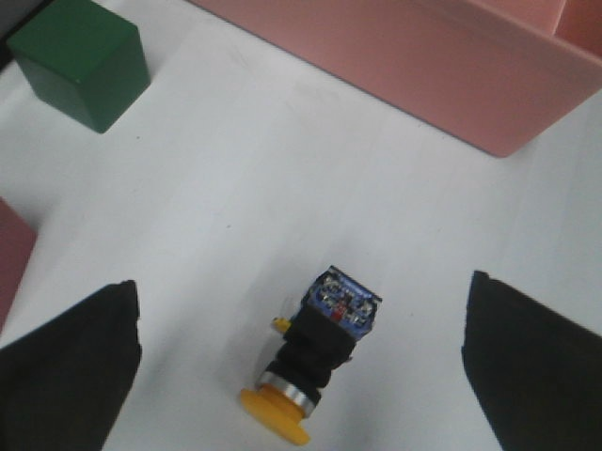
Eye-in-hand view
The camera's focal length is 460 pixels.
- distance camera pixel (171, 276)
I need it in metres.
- I'd say 0.260 metres.
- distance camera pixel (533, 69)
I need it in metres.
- I'd say 0.240 metres.
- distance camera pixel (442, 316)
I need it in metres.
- I'd say 0.268 metres.
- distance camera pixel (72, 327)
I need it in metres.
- I'd say 0.078 metres.
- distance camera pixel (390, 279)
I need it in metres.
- I'd say 0.274 metres.
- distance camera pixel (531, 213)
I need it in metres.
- I'd say 0.302 metres.
